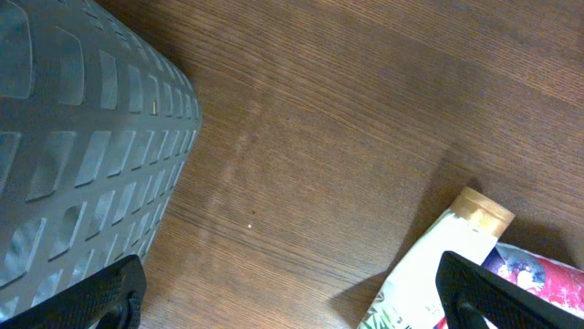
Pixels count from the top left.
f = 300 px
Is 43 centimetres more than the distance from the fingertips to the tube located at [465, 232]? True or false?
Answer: True
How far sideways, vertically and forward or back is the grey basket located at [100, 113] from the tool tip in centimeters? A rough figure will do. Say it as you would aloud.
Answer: Left by eight centimetres, up by four centimetres, forward by five centimetres
